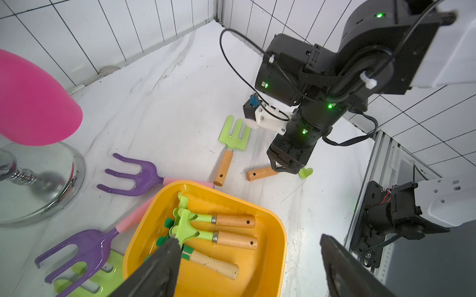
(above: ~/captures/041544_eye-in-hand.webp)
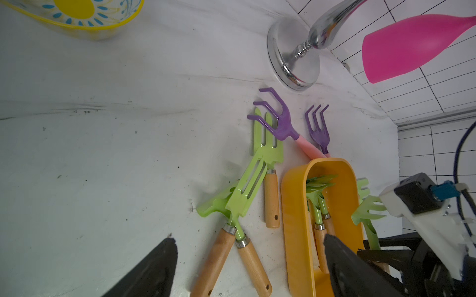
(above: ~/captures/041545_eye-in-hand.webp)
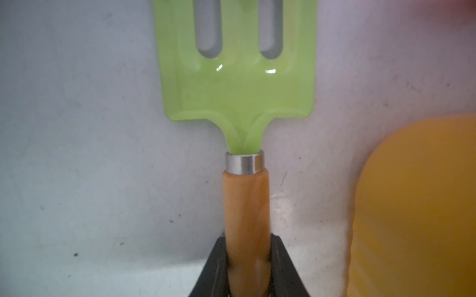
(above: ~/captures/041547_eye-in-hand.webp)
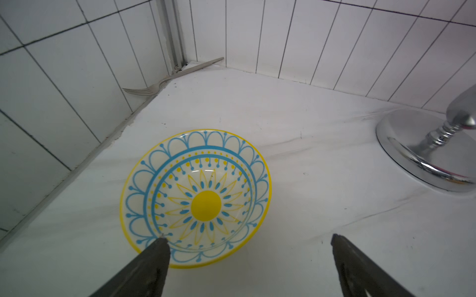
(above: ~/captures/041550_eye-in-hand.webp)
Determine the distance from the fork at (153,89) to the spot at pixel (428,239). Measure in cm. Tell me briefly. Estimated: 44.8 centimetres.
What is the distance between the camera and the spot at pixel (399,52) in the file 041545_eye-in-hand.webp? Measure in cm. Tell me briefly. I'd say 25.6 centimetres.
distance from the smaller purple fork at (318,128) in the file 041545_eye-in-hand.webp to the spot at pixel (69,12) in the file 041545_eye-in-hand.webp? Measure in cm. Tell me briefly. Around 42.6 centimetres.
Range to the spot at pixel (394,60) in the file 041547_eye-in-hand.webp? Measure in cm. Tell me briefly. Estimated at 8.5 centimetres.
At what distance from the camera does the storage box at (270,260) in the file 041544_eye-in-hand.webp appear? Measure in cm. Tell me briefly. 32.1 centimetres, roughly.
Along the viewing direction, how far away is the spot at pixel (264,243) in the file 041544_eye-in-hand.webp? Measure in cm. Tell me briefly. I'd say 34.5 centimetres.
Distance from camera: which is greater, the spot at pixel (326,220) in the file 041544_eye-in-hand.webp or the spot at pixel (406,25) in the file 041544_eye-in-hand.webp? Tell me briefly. The spot at pixel (326,220) in the file 041544_eye-in-hand.webp lies farther out.
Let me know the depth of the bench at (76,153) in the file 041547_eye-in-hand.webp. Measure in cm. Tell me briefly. 7.4 centimetres, roughly.
